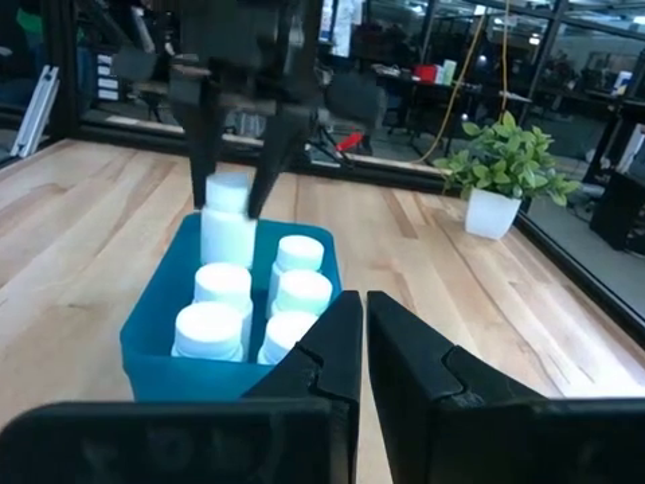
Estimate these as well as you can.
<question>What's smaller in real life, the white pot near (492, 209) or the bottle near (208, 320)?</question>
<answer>bottle</answer>
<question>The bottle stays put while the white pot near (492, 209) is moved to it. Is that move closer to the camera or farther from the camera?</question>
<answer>closer</answer>
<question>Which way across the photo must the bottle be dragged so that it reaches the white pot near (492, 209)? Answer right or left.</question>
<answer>right</answer>
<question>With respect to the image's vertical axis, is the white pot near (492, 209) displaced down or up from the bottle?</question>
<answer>up</answer>
